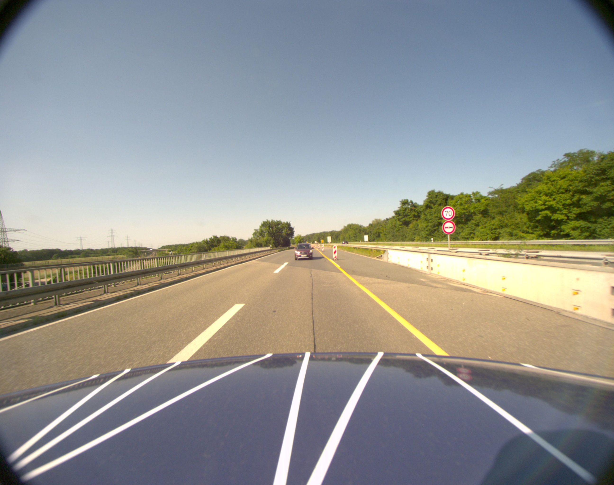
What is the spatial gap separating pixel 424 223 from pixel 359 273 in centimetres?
3303

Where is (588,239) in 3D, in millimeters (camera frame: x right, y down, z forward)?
(23605, -469, 18152)

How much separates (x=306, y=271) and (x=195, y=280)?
5608 millimetres

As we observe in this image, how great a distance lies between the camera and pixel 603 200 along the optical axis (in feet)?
54.3

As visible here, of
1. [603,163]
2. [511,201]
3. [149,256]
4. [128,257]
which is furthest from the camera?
[149,256]

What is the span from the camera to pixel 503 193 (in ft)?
143

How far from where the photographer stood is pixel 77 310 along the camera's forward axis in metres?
5.72

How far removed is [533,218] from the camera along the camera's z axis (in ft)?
75.0

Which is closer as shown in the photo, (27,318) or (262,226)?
(27,318)

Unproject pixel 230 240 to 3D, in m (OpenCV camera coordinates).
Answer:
(-28.65, -1.66, 79.27)

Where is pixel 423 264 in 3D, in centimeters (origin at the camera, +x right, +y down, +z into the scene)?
(511, 87, 954)

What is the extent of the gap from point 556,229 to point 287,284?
28.5 meters

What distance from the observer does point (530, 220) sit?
23.3 m

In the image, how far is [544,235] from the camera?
23.3 m

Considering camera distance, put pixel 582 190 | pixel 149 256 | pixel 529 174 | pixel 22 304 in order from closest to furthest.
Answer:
pixel 22 304, pixel 582 190, pixel 529 174, pixel 149 256

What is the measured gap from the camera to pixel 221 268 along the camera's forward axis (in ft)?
48.9

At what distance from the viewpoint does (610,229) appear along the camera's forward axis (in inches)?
644

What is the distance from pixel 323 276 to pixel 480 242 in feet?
78.3

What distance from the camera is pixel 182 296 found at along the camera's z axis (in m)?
7.36

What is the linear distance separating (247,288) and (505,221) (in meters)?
34.5

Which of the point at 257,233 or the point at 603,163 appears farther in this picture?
the point at 257,233

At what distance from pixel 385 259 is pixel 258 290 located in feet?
35.6

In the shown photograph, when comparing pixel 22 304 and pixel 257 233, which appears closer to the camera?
pixel 22 304
